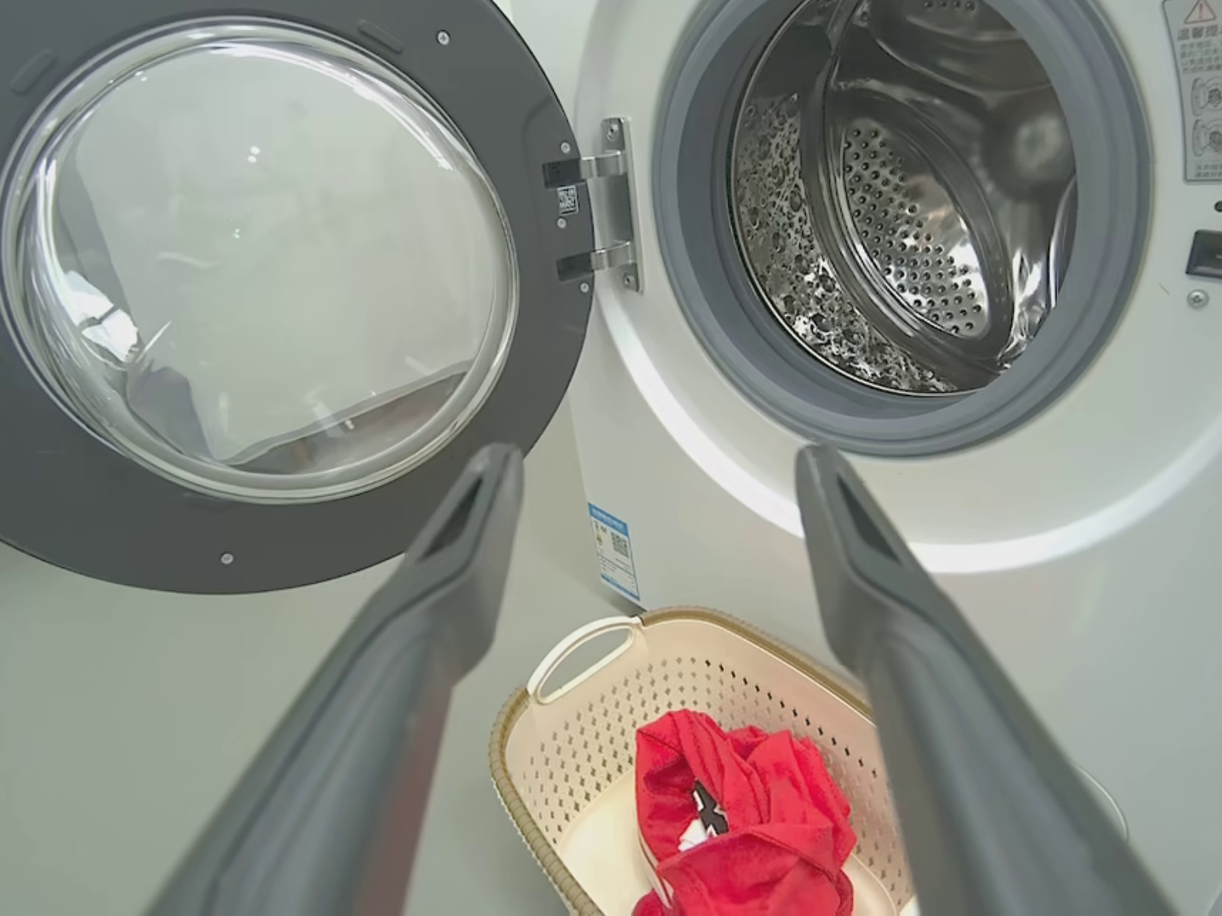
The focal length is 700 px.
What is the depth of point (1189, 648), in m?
0.36
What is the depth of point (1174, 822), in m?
0.41
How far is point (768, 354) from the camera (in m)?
0.56
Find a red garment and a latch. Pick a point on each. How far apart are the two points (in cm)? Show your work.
Red garment: at (762, 868), depth ≈ 40.9 cm
Latch: at (604, 170), depth ≈ 53.3 cm
Difference in the image plane ≈ 47.4 cm
Depth difference = 53.3 - 40.9 = 12.4 cm
Distance = √(difference in the image plane² + depth difference²) = √(47.4² + 12.4²) = 49.0 cm
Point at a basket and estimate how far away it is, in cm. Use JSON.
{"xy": [692, 661], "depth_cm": 59.4}
